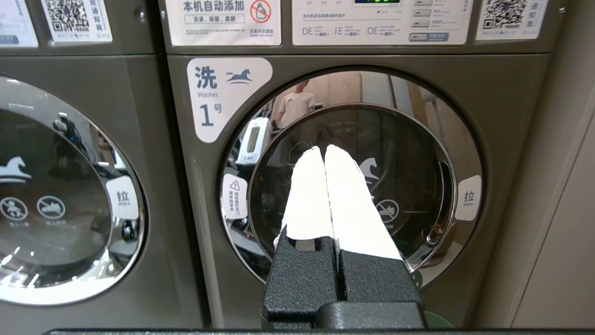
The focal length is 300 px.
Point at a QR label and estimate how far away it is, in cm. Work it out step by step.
Location: (77, 16)
Endpoints: (47, 20), (108, 20)
Span in pixels = 108 - 47 = 61 px
True span ≈ 9.7 cm
Distance from the camera = focal length * true span / span in pixels = 300 * 9.7 / 61 = 47.7 cm
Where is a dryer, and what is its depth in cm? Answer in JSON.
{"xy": [100, 270], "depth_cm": 69.5}
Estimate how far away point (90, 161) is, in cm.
60.2
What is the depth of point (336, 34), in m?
0.482
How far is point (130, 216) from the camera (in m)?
0.650
